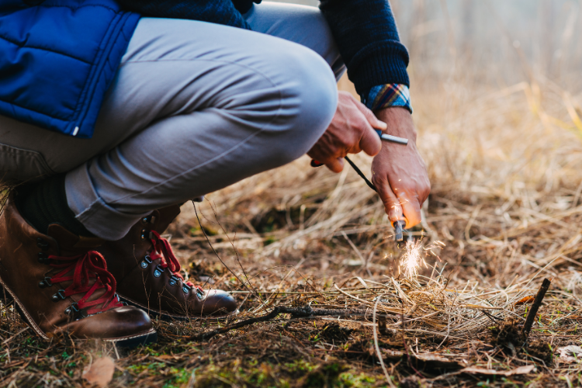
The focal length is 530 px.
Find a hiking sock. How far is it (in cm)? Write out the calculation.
Position in the image: (48, 206)
Endpoints: (19, 186), (92, 236)
Size in pixels = sqrt((92 - 19)^2 + (236 - 186)^2) = 88 px
True size: about 12.1 cm
Depth = focal length * true size / size in pixels = 530 * 12.1 / 88 = 72.9 cm
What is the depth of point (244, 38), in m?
0.689
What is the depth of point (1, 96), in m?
0.626
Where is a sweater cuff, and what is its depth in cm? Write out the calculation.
Position in the image: (379, 66)
Endpoints: (348, 76), (407, 56)
Size in pixels = sqrt((407 - 348)^2 + (76 - 56)^2) = 62 px
True size: about 10.2 cm
Depth = focal length * true size / size in pixels = 530 * 10.2 / 62 = 87.2 cm
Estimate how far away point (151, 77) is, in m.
0.662
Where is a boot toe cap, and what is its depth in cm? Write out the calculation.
Position in the image: (112, 324)
Endpoints: (64, 328), (150, 320)
Size in pixels = sqrt((150 - 64)^2 + (328 - 320)^2) = 86 px
True size: about 11.8 cm
Depth = focal length * true size / size in pixels = 530 * 11.8 / 86 = 72.7 cm
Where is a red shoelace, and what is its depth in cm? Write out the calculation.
Position in the image: (83, 280)
Endpoints: (51, 254), (120, 306)
Size in pixels = sqrt((120 - 51)^2 + (306 - 254)^2) = 86 px
True size: about 12.3 cm
Depth = focal length * true size / size in pixels = 530 * 12.3 / 86 = 75.8 cm
